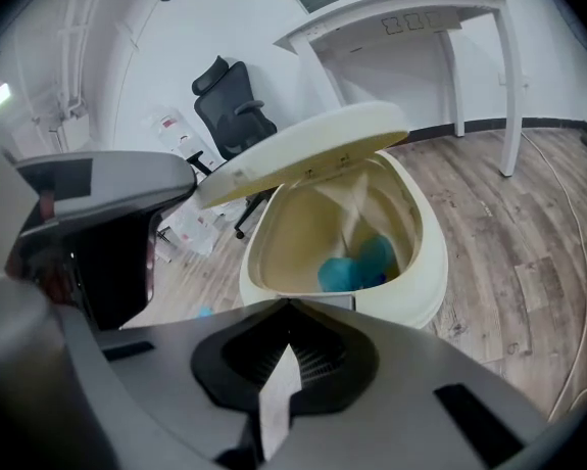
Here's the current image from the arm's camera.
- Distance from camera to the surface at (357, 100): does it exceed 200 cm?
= No.
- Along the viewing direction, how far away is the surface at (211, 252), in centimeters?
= 117.6
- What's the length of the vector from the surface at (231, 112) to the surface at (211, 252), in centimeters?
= 107.0
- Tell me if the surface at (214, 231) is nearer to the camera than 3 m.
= Yes.
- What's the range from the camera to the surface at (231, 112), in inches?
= 31.8
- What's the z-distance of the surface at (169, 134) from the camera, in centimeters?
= 99.7
